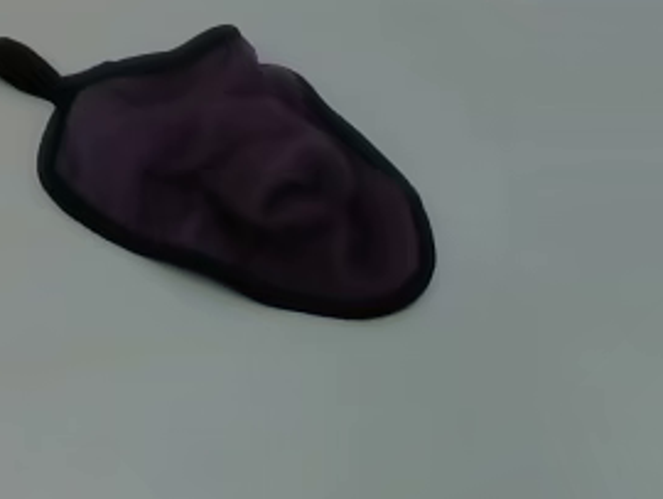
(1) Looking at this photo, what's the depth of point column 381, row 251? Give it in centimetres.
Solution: Seen from the camera, point column 381, row 251 lies at a depth of 58.7 cm.
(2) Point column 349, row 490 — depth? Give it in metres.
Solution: The z-distance from the camera to point column 349, row 490 is 0.534 m.
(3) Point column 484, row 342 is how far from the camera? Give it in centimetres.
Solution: Seen from the camera, point column 484, row 342 lies at a depth of 57.5 cm.
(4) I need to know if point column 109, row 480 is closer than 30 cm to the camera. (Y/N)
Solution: N
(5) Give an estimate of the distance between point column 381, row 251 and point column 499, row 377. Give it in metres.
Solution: The real-world distance between point column 381, row 251 and point column 499, row 377 is approximately 0.069 m.
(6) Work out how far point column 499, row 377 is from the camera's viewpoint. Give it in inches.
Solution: The distance from the camera to point column 499, row 377 is 22.2 in.
